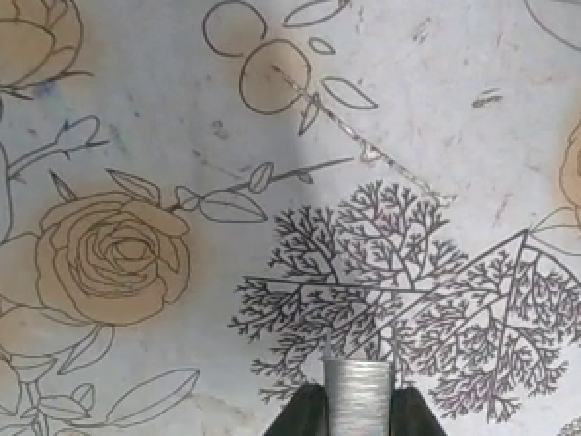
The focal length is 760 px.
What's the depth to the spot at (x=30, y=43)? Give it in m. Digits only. 0.124
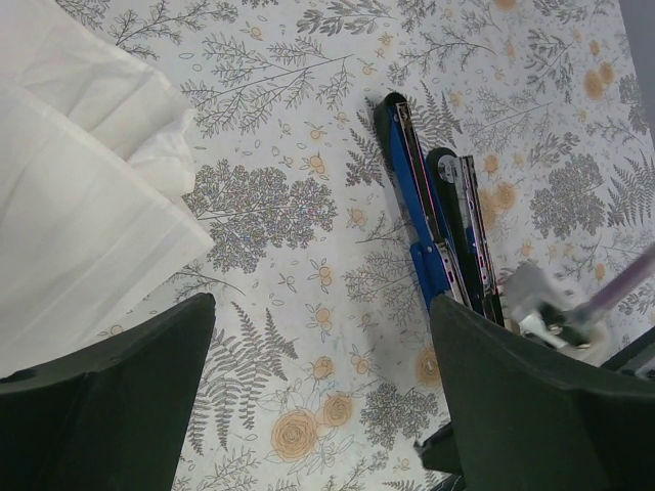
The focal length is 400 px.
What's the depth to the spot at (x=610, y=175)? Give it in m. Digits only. 0.533
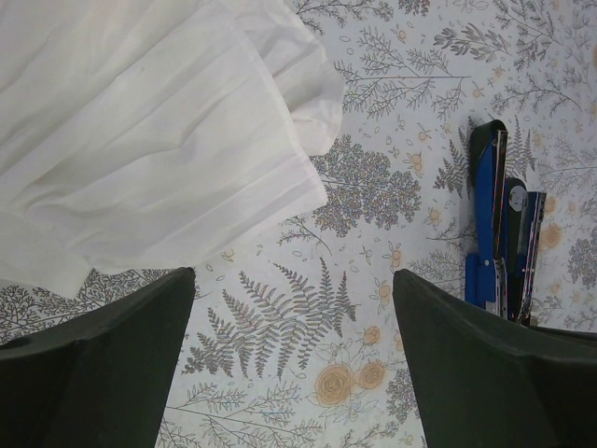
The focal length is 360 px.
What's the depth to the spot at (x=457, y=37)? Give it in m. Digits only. 0.367
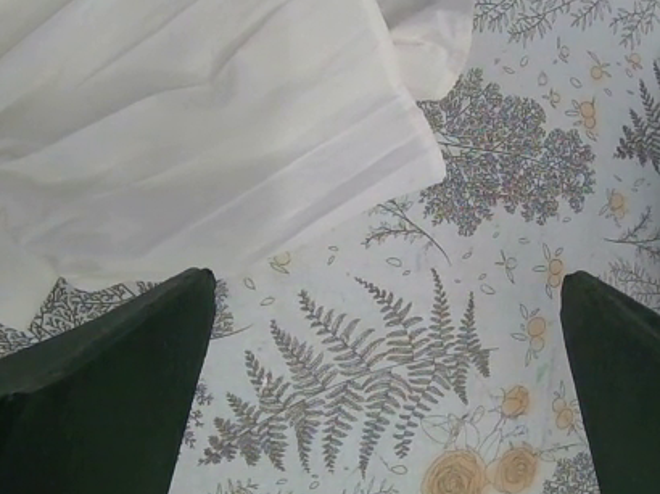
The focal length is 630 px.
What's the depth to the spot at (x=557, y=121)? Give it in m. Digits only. 0.349
